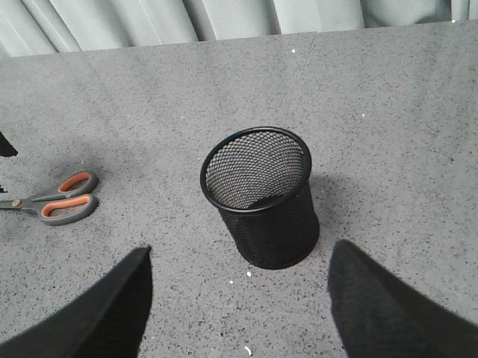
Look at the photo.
Where is the scissors left-right relative to the gripper fingers, and how far?
Answer: Maybe 8.4 inches to the left.
Could you estimate how far the scissors is from the camera?
Answer: About 17.7 inches.
